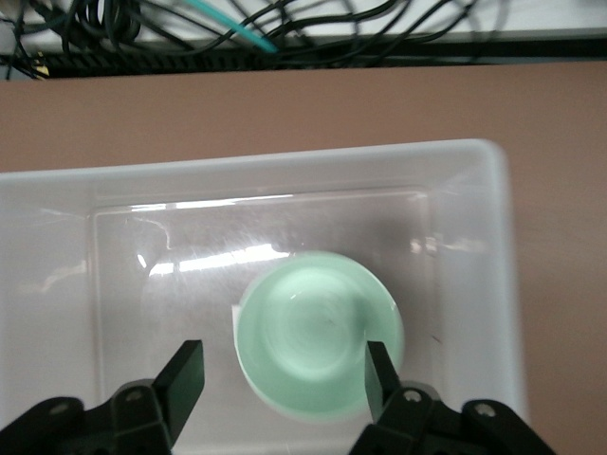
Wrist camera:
[request] Should the end effector go left or right so it's aligned with the mint-green bowl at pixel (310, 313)?
[reply] Looks like right.
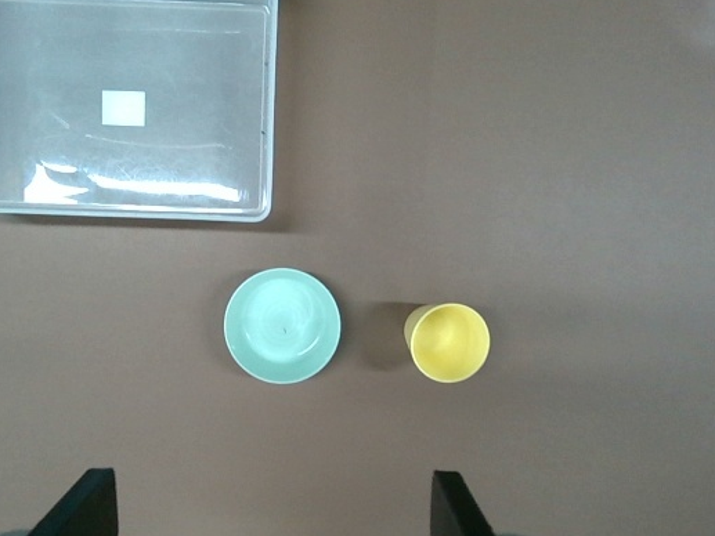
[request] Should the end effector go left or right so it's aligned with the yellow cup?
[reply] Looks like right.
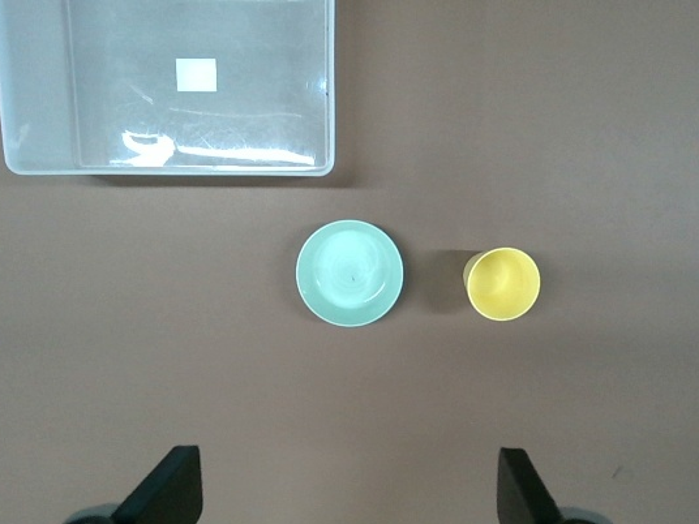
[request] Should the end effector go left or right so it's aligned with the mint-green bowl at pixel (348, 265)?
[reply] Looks like left.
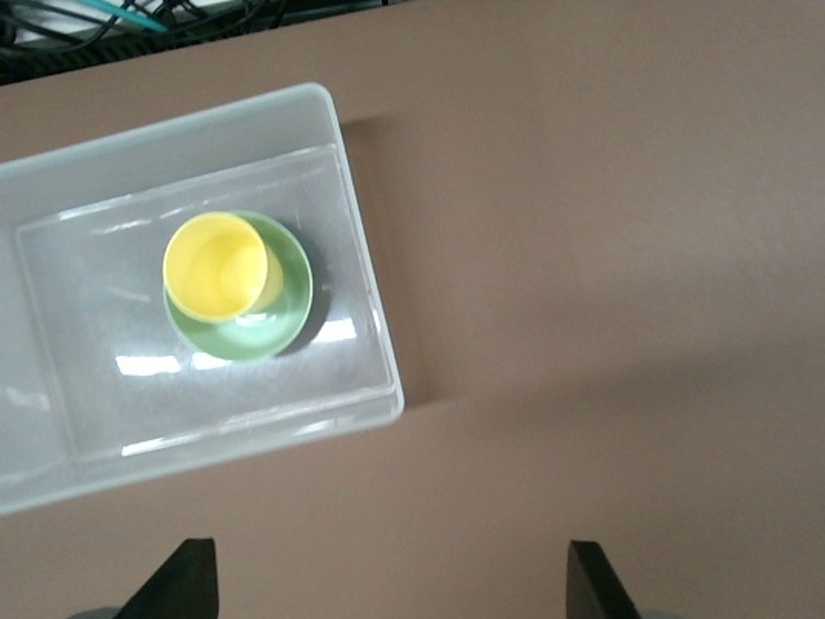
[request] Should the end effector go left or right so it's aligned with the yellow cup?
[reply] Looks like left.
